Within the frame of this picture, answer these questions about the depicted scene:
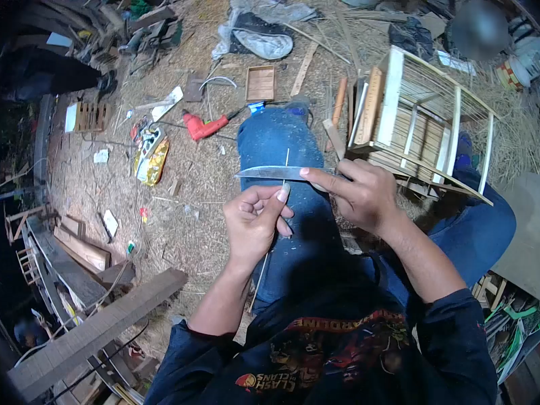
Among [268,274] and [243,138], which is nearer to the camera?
[243,138]

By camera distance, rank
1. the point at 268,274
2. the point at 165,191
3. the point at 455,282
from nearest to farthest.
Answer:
the point at 455,282 → the point at 268,274 → the point at 165,191

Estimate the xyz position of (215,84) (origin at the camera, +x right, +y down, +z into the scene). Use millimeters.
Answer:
(-249, -532, 806)

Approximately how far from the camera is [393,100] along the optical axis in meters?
0.28

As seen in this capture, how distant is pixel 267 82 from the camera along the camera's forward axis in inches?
29.76

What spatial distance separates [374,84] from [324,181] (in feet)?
0.98

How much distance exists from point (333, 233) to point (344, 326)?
18.3 centimetres

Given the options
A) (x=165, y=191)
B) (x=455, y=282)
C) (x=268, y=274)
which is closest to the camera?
(x=455, y=282)

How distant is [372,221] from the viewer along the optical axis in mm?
256

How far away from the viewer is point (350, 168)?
0.26 m

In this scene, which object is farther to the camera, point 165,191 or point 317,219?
point 165,191

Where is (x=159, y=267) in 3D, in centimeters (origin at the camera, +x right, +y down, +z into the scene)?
(-63.5, 36.4, 103.1)

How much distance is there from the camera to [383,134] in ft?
0.96

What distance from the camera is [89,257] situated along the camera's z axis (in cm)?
114.1

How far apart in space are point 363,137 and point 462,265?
14.08 inches

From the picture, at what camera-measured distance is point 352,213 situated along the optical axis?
0.27 metres

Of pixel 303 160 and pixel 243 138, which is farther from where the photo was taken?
pixel 243 138

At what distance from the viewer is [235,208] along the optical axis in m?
0.27

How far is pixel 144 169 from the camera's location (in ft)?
3.24

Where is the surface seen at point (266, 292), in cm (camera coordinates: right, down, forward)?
(-1.0, 19.2, 41.7)

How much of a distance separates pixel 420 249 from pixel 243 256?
0.26 meters

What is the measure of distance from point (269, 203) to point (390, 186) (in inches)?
6.77

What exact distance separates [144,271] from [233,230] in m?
1.13
